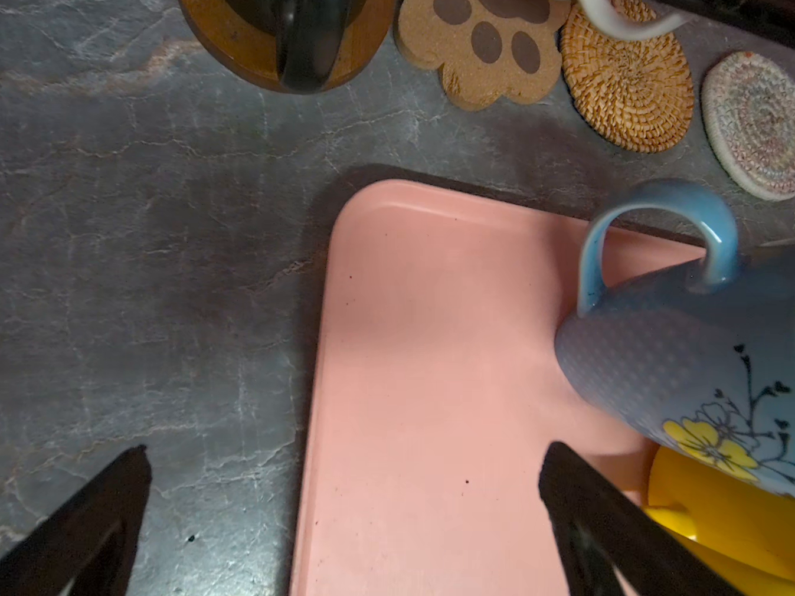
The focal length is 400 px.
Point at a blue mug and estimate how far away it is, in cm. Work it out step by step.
Location: (752, 357)
Endpoints: (725, 471), (794, 241)
Size in pixels = √((794 − 725)² + (471 − 241)²) = 240 px
Actual size ≈ 7.6 cm
Depth = focal length × actual size ÷ size in pixels = 400 × 7.6 ÷ 240 = 12.7 cm
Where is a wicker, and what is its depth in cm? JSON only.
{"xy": [627, 79], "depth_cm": 25.6}
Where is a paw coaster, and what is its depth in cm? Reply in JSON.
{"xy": [477, 28], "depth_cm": 22.7}
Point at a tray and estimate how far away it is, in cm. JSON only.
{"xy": [445, 399], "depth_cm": 19.0}
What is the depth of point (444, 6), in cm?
22.3
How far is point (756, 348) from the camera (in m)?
0.120
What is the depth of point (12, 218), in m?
0.157
